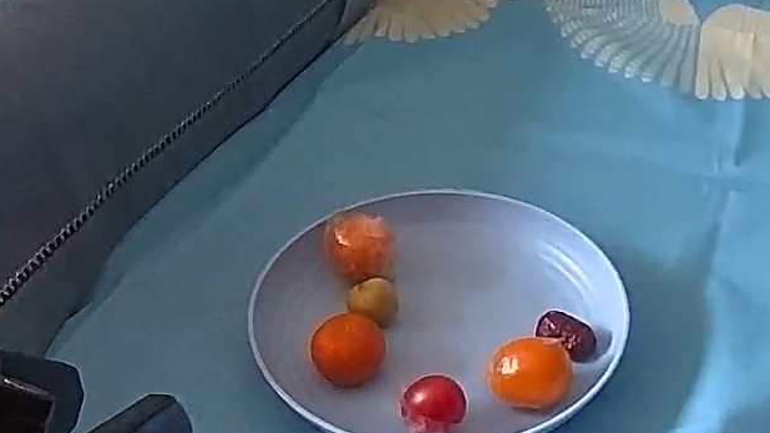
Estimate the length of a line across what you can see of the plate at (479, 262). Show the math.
True span ≈ 19.8 cm
Opposite edges: (248, 325), (628, 325)
Span in the image = 628 - 248 = 380 px
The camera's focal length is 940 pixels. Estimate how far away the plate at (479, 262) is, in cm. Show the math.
Distance = focal length * true span / span in the image = 940 * 19.8 / 380 = 49.0 cm
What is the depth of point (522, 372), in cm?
44.3
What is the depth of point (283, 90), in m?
0.72
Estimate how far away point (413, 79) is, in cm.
71.8
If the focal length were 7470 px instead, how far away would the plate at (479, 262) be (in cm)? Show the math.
Distance = focal length * true span / span in the image = 7470 * 19.8 / 380 = 389.2 cm
